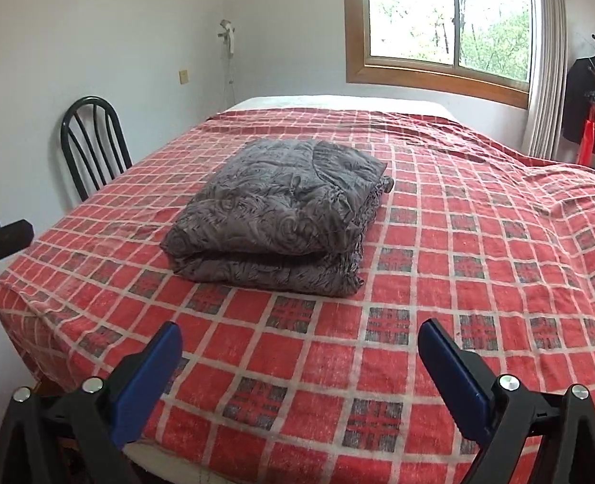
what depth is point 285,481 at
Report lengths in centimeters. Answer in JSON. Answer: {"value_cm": 15.3}
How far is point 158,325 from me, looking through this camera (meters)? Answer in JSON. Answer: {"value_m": 0.269}
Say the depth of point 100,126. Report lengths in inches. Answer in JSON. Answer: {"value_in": 39.5}
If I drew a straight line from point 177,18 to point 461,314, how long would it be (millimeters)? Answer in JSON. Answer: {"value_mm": 1962}
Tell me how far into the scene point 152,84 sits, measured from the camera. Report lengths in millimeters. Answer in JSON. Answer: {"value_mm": 1284}
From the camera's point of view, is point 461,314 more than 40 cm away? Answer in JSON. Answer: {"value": false}
